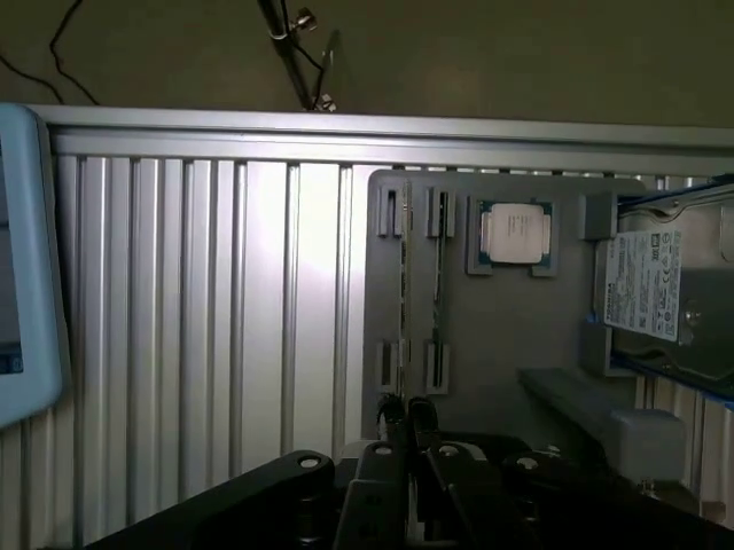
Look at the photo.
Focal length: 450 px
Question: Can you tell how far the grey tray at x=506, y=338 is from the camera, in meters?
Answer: 0.334 meters

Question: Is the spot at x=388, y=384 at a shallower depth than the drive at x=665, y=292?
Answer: no

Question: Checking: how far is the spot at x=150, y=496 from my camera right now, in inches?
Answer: 13.5 inches

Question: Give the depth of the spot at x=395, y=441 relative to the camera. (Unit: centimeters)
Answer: 11.6 centimeters

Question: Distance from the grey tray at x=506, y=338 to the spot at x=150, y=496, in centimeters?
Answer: 29.5 centimeters

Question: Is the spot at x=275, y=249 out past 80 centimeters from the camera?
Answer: no

